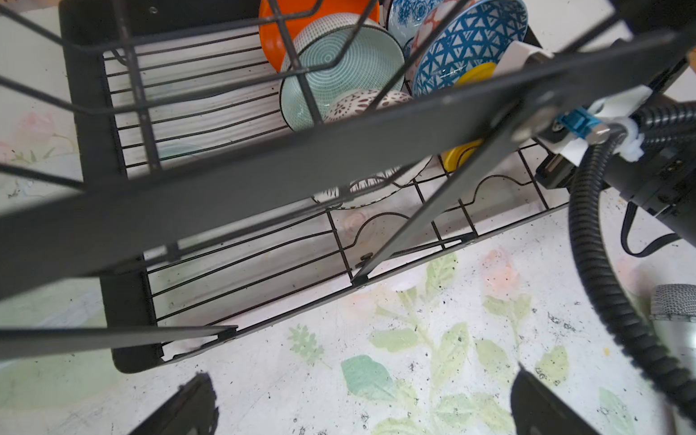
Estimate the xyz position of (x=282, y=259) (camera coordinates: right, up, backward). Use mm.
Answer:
(-59, -35, -278)

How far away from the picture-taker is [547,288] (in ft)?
0.99

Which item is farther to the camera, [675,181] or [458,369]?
[458,369]

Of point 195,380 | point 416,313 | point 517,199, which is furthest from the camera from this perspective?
point 517,199

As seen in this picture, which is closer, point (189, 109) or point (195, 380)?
point (195, 380)

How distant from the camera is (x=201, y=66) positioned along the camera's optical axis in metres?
0.32

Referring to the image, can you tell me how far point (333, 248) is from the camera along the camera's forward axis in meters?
0.29

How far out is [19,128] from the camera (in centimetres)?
28.8

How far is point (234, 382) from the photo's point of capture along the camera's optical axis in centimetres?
24.8

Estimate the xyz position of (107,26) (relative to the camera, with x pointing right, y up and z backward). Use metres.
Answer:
(-0.215, 0.161, -0.285)

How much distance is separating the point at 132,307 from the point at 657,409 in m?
0.47

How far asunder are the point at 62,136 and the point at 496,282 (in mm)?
430

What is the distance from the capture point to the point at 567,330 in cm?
29.1

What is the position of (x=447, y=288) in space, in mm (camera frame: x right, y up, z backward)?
(98, -65, -289)

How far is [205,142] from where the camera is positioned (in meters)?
0.30

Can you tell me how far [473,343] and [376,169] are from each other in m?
0.26

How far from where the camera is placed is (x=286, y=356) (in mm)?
258

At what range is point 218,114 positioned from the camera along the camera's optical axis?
1.003 ft

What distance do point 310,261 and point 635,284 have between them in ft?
1.16

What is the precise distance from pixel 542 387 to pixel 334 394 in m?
0.21

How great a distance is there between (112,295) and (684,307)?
474 mm

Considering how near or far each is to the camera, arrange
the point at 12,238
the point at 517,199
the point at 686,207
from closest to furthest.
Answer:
the point at 12,238 < the point at 686,207 < the point at 517,199

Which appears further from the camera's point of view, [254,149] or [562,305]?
[562,305]
